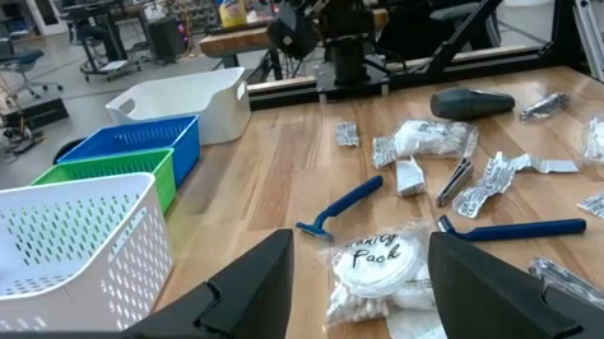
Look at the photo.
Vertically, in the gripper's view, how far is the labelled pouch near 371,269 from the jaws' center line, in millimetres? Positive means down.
95

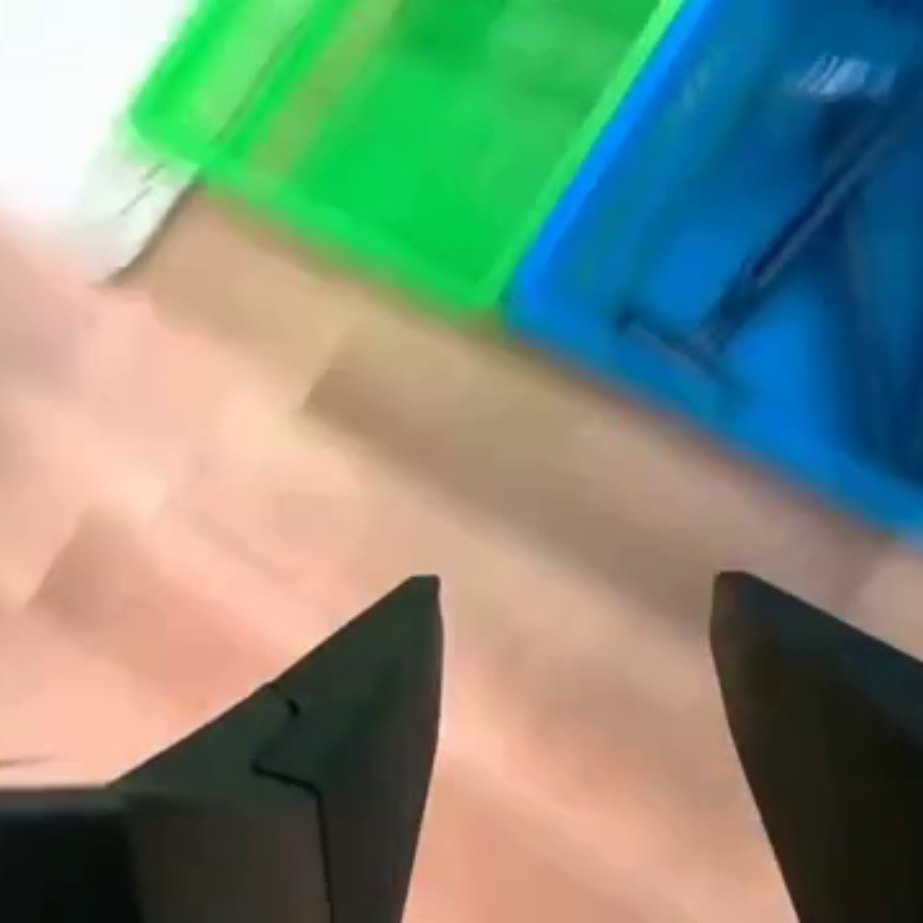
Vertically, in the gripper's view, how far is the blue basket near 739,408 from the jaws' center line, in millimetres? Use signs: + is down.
-4

